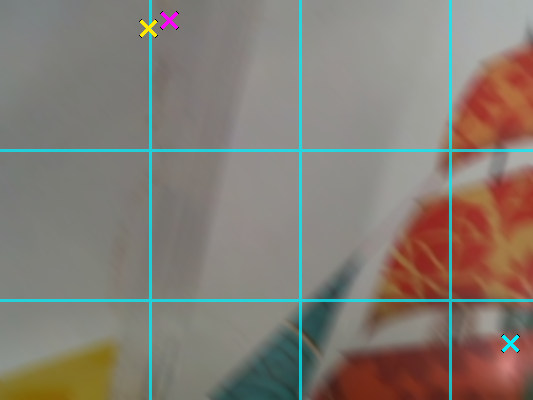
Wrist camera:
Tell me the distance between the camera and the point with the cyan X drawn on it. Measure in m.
0.044 metres
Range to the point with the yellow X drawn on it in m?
0.108 metres
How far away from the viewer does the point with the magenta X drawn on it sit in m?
0.107 metres
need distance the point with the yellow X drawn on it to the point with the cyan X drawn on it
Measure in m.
0.099 metres
